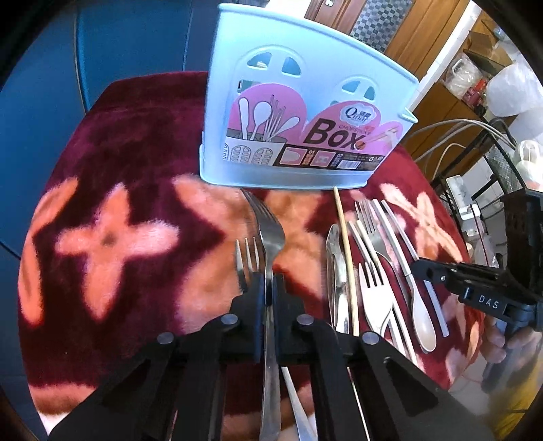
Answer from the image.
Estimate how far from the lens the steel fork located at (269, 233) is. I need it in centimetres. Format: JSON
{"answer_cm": 14.2}
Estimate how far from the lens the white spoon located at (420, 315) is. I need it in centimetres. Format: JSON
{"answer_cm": 14.3}
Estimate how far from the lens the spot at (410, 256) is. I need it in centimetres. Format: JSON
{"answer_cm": 18.6}
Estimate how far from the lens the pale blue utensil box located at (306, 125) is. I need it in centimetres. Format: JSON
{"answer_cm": 13.0}
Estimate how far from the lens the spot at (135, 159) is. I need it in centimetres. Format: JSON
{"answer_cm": 15.8}
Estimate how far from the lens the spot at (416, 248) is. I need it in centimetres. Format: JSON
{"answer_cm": 19.6}
